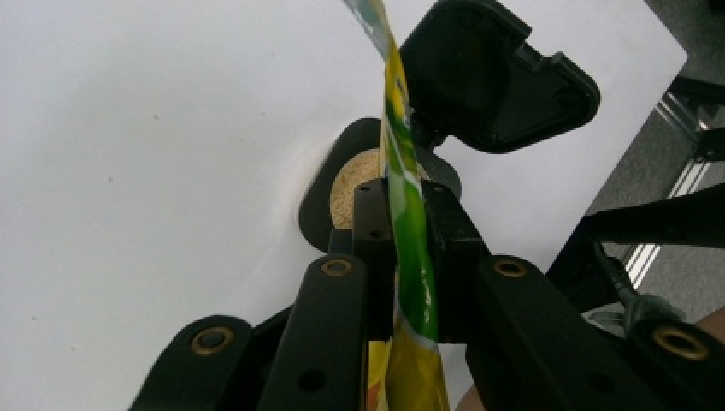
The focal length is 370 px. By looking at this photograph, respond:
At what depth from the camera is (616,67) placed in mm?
324

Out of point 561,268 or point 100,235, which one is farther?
point 561,268

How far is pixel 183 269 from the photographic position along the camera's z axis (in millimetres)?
247

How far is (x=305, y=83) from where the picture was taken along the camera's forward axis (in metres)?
0.262

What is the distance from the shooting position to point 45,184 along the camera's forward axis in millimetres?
226

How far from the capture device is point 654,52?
13.10 inches

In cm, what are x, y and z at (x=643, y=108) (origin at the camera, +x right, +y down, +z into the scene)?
(25.4, -8.8, 33.3)

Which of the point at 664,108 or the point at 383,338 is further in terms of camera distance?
the point at 664,108

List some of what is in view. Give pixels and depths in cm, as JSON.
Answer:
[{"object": "jar", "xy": [320, 201], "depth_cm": 18.5}]

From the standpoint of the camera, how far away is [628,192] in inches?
47.53

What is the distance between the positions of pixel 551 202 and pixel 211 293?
0.912 ft

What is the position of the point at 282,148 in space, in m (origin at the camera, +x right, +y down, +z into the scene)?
(-0.056, -0.040, 0.260)

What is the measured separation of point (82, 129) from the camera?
0.230m

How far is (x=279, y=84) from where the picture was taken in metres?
0.258

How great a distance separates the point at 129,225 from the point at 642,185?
4.783ft

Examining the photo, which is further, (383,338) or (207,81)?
(207,81)

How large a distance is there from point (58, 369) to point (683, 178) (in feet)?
5.427

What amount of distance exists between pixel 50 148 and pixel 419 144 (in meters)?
0.224
